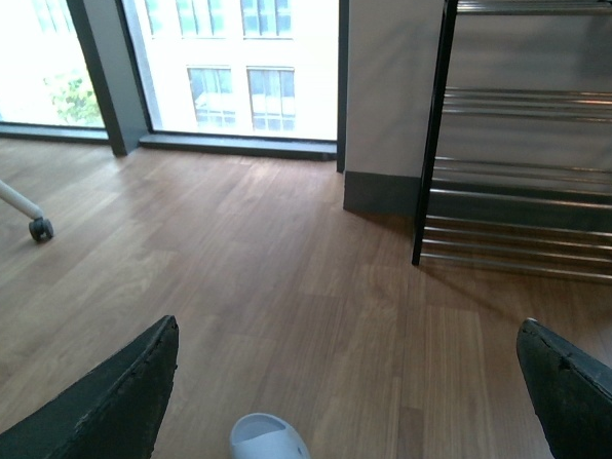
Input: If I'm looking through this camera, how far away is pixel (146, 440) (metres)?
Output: 0.083 metres.
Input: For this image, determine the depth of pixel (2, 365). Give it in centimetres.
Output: 73.4 centimetres.
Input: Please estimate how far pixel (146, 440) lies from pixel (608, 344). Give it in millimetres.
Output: 885 millimetres.
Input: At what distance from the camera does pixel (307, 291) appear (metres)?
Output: 0.881 metres.
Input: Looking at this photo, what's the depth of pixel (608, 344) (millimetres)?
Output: 725 millimetres.
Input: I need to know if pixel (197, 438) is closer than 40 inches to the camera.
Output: Yes.
